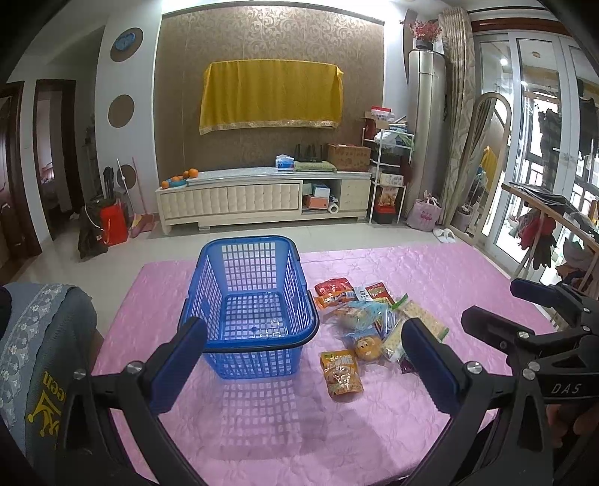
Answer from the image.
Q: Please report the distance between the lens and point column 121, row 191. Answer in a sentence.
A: The picture puts point column 121, row 191 at a depth of 1.46m.
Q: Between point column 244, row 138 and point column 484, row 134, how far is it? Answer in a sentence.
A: In the real scene, point column 484, row 134 and point column 244, row 138 are separated by 2.25m, point to point.
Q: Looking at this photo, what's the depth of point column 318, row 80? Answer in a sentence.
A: In this image, the depth of point column 318, row 80 is roughly 1.48m.
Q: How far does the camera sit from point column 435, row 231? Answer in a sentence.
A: Point column 435, row 231 appears at a camera distance of 1.80m.
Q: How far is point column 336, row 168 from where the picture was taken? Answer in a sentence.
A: The distance between the lens and point column 336, row 168 is 1.71m.
